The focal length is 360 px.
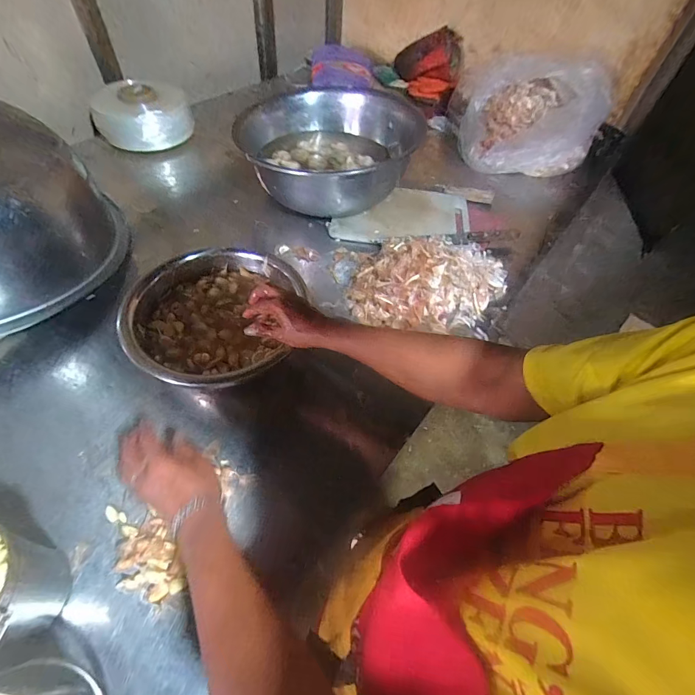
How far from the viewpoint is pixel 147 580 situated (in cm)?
44.0

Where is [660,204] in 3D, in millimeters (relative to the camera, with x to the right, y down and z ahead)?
(1329, -610, 1518)

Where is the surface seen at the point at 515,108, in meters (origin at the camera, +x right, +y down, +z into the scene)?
(0.497, -0.707, 1.054)

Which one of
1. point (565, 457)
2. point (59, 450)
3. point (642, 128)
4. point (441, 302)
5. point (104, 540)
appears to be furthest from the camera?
point (642, 128)

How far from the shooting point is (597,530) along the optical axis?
0.661ft

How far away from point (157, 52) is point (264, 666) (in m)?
1.501

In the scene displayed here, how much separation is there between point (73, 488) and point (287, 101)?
0.971 m

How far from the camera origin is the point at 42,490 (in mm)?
495

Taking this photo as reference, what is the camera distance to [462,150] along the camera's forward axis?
3.608 ft

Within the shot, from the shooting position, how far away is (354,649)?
278 millimetres

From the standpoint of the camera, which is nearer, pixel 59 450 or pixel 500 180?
pixel 59 450

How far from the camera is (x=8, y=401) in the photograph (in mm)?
568

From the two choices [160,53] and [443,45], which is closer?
[160,53]

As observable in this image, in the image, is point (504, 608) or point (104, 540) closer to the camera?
point (504, 608)

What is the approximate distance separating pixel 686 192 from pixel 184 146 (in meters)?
1.929

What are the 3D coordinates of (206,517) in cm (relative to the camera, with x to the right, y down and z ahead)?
(-15.3, 18.5, 38.7)

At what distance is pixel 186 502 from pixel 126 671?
20.6 cm

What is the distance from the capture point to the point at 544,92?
1063mm

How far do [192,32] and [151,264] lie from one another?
85.4 cm

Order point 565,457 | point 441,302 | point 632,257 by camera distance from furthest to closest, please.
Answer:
point 632,257 > point 441,302 > point 565,457

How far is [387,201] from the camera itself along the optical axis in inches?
35.98

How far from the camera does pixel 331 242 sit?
0.858 metres

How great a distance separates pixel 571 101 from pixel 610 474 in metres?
1.253
